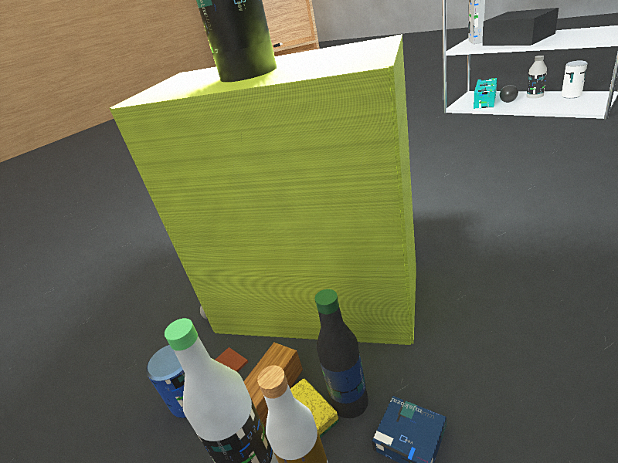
measured depth of the bottle at (218, 402) (inches) = 17.6
measured depth of pixel (118, 387) (inches) = 29.8
measured depth of pixel (395, 251) (inches) = 23.6
measured depth of the box at (409, 433) (inches) = 21.7
measured depth of pixel (538, 161) (inches) = 45.9
measured depth of pixel (310, 450) (inches) = 18.5
